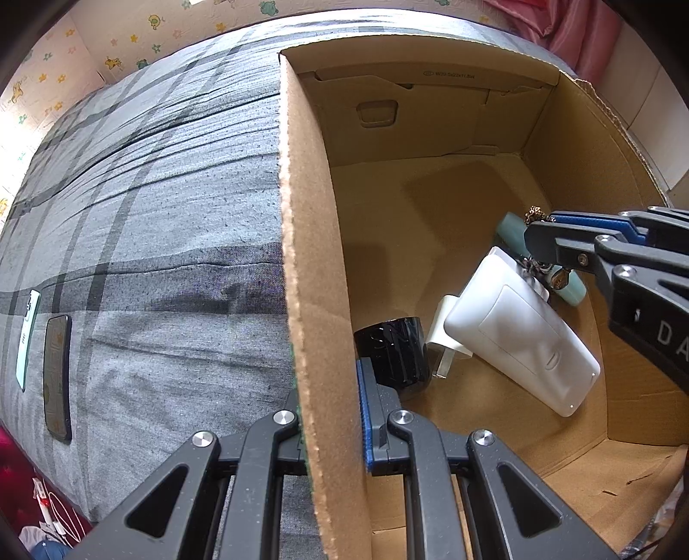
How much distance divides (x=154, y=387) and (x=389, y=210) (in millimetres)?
224

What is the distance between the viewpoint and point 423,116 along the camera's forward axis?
0.162m

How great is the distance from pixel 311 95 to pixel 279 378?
0.603 feet

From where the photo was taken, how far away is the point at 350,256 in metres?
0.179

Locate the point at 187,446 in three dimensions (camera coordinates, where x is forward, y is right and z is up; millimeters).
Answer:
(60, -45, -44)

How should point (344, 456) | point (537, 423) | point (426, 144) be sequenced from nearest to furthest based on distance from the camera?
point (344, 456), point (537, 423), point (426, 144)

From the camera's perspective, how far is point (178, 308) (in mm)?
178

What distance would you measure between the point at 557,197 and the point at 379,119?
0.172 m

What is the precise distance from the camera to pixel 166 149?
261 mm

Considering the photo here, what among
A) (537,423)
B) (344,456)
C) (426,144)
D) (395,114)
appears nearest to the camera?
(344,456)

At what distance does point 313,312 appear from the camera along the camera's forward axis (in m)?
0.066

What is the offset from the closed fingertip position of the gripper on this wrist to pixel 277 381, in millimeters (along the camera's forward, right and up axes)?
(24, -38, -17)

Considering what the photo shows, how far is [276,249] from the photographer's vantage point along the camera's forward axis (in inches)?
7.30

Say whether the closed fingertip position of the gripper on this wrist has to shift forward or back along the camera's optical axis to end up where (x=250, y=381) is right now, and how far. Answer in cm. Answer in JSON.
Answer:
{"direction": "forward", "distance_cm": 2.5}

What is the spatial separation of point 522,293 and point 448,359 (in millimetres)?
54

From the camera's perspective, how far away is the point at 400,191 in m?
0.192

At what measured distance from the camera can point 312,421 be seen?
2.09 inches

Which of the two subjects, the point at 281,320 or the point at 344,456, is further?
the point at 281,320

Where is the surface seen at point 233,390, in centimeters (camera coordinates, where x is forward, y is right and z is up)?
(15.5, -6.9, -6.0)

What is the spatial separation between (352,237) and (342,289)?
9.7 cm

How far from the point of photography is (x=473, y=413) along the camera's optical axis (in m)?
0.141

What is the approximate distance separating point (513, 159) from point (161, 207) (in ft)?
1.185

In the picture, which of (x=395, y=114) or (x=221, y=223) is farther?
(x=221, y=223)

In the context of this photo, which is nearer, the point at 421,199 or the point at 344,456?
the point at 344,456

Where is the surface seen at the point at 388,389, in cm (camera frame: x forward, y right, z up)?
(9.8, 1.9, -3.5)

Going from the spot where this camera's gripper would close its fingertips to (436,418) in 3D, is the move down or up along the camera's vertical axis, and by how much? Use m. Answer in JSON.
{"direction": "down", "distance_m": 0.039}

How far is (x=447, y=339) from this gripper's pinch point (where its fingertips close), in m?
0.059
